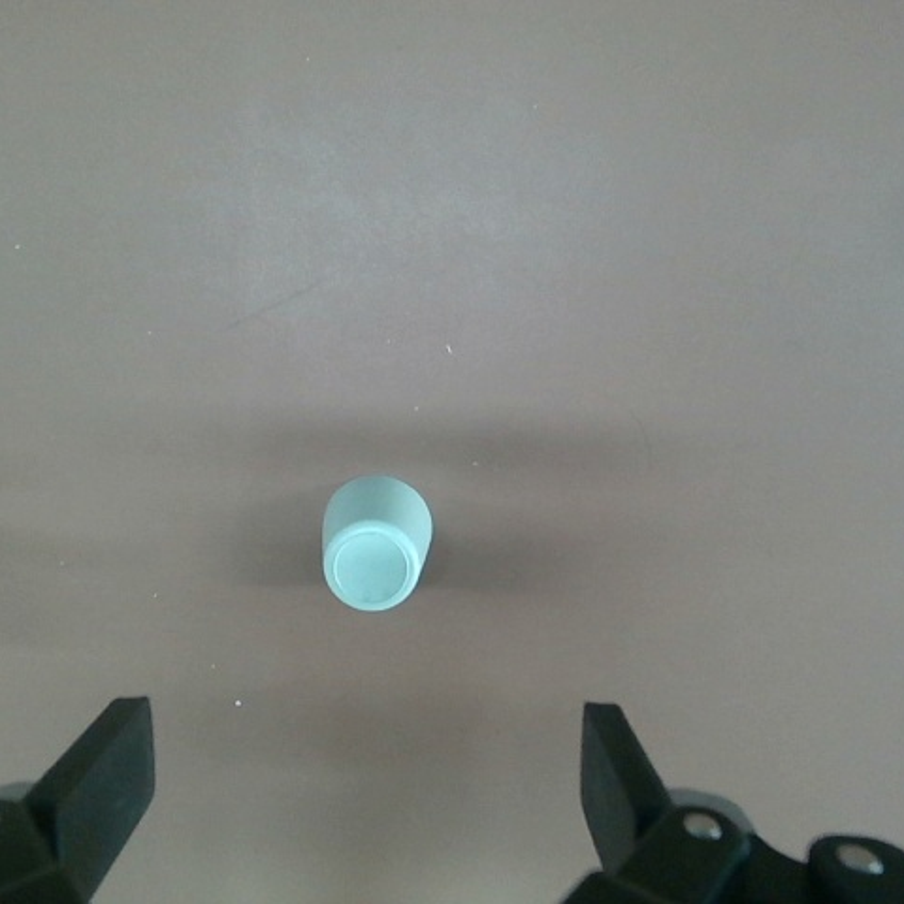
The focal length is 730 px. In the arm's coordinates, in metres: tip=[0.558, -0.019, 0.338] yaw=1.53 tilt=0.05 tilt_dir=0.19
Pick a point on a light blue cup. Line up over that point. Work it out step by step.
Light blue cup: at (377, 526)
Spot straight below the gripper: (396, 461)
Offset right in the picture ≈ -0.010 m
Offset up in the picture ≈ -0.023 m
Picture right, in the arm's axes = (cos(yaw), sin(yaw)) = (cos(1.53), sin(1.53)) = (0.041, 0.999)
Picture up, in the arm's axes = (-sin(yaw), cos(yaw)) = (-0.999, 0.041)
Move = offset right * picture right + offset up * picture up = -0.010 * (0.041, 0.999) + (-0.023) * (-0.999, 0.041) = (0.023, -0.011) m
New position = tip + move = (0.558, -0.019) + (0.023, -0.011) = (0.581, -0.030) m
Length of the move = sqrt(0.023^2 + (-0.011)^2) = 0.025 m
Lined up before the move (within 0.02 m)? 0.025 >= 0.02, so no
